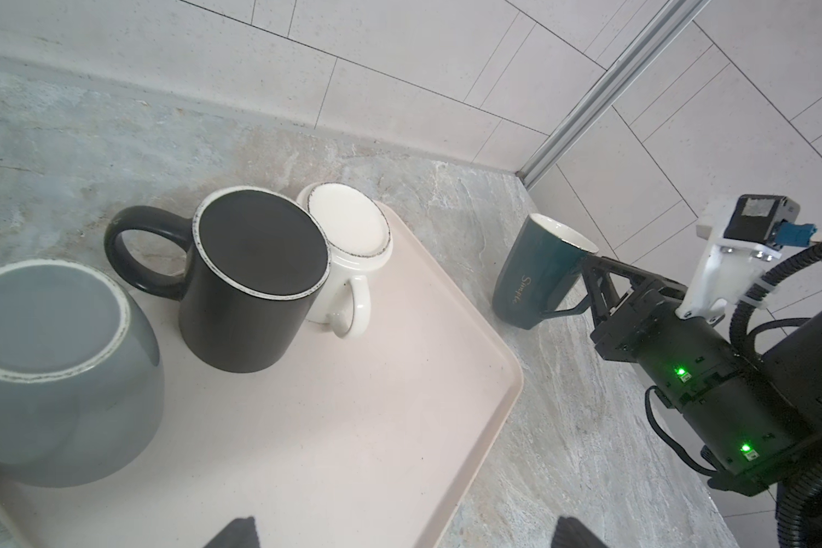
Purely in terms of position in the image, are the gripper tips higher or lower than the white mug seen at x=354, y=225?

Lower.

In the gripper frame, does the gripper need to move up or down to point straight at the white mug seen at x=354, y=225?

Up.

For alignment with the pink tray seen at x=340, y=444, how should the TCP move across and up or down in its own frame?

Left 47 millimetres, down 117 millimetres.

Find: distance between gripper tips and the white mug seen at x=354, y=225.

~231 millimetres.

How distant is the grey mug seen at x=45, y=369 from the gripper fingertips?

~142 millimetres.

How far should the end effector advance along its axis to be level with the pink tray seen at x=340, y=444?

~157 millimetres.

